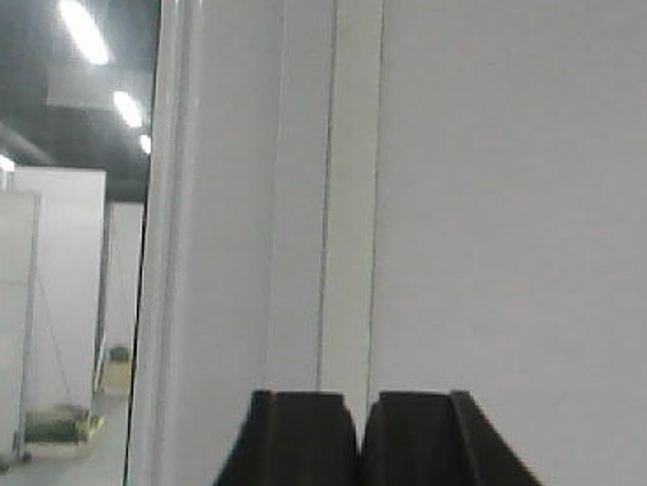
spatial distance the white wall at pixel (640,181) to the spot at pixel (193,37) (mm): 297
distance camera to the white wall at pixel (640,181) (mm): 552
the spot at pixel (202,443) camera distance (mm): 499
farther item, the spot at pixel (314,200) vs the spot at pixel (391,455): spot at pixel (314,200)
